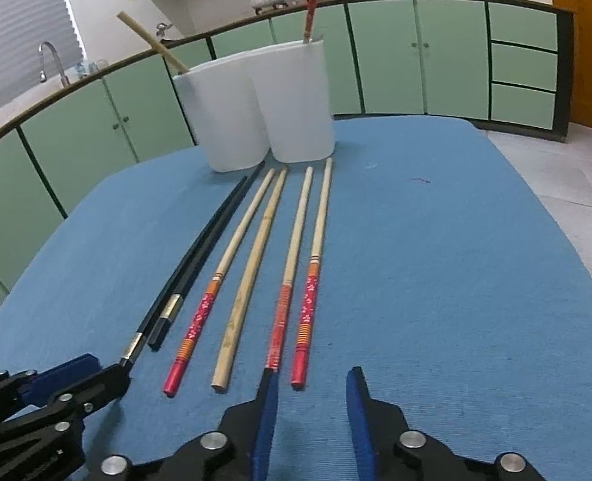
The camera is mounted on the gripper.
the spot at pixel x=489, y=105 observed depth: 146.5 centimetres
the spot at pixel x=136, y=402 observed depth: 15.1 centimetres
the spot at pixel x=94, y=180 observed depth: 135.1 centimetres
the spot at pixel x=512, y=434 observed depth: 9.7 centimetres
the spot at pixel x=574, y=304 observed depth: 13.6 centimetres
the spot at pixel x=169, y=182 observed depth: 38.6 centimetres
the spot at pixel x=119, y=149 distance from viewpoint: 144.8 centimetres
